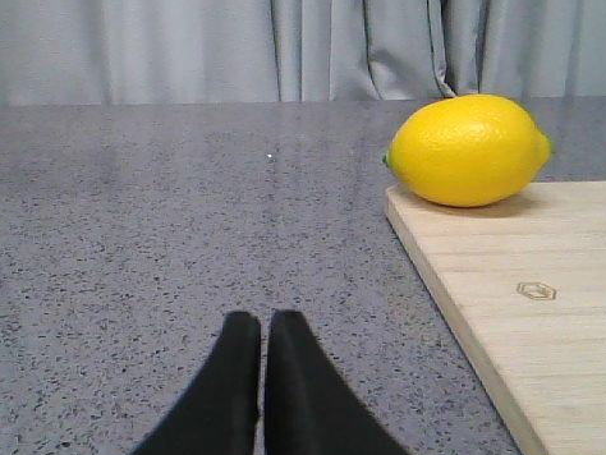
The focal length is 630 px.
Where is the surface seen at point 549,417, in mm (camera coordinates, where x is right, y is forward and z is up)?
(83, 227, -64)

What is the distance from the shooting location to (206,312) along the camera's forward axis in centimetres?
31.4

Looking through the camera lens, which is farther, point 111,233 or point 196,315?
point 111,233

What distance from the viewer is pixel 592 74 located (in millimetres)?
774

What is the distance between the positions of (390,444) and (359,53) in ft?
2.194

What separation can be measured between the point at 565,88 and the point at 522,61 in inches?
2.78

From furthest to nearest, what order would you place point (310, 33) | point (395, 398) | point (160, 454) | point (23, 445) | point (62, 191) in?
point (310, 33) → point (62, 191) → point (395, 398) → point (23, 445) → point (160, 454)

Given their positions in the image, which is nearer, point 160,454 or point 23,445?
point 160,454

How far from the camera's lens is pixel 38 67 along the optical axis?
67.6 cm

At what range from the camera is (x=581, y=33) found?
0.753m

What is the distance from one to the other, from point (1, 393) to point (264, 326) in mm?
111

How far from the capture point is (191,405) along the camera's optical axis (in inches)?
3.24

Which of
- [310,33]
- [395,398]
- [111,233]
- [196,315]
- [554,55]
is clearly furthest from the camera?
[554,55]

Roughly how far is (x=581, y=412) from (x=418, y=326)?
0.089 metres

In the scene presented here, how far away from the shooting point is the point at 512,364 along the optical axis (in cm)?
25.2

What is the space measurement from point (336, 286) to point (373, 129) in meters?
0.313

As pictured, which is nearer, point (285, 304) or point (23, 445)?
point (23, 445)

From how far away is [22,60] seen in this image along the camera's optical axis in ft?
2.200

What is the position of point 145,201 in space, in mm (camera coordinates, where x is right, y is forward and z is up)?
(-113, 444, 19)

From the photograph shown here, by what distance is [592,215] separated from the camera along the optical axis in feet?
1.271

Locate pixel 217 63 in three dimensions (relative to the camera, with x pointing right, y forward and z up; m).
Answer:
(-0.096, 0.699, 0.186)

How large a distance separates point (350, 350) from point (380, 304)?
0.043 metres

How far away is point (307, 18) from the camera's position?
0.682 meters
